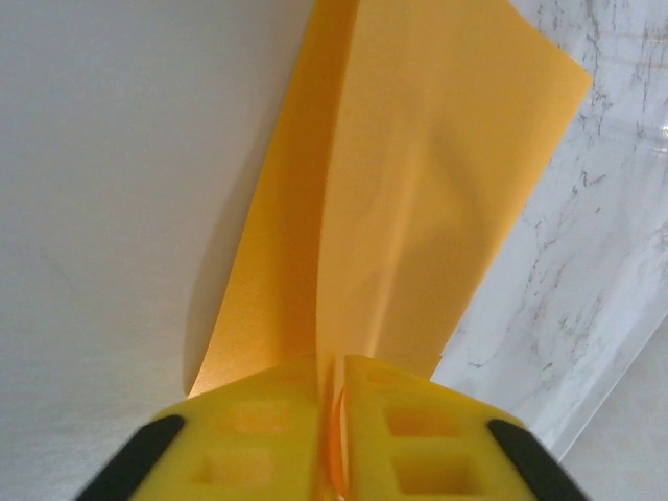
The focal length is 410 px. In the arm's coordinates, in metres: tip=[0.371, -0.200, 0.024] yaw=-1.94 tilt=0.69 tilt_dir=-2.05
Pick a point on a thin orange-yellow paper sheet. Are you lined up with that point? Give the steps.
Thin orange-yellow paper sheet: at (430, 109)
Going straight down, the gripper lands at: (308, 347)
Gap right in the image ≈ 0.039 m
Gap up in the image ≈ 0.052 m
Image right, in the arm's axes = (cos(yaw), sin(yaw)) = (cos(-1.94), sin(-1.94)) = (-0.361, -0.933)
Image up, in the arm's axes = (-sin(yaw), cos(yaw)) = (0.933, -0.361)
Move = gap right × image right + gap up × image up = 0.039 × (-0.361, -0.933) + 0.052 × (0.933, -0.361) = (0.034, -0.055) m
New position = tip + move = (0.371, -0.200) + (0.034, -0.055) = (0.405, -0.255) m
Length of the move = √(0.034² + (-0.055)²) = 0.065 m
Lined up (within 0.02 m)? 0.065 ≥ 0.02, so no
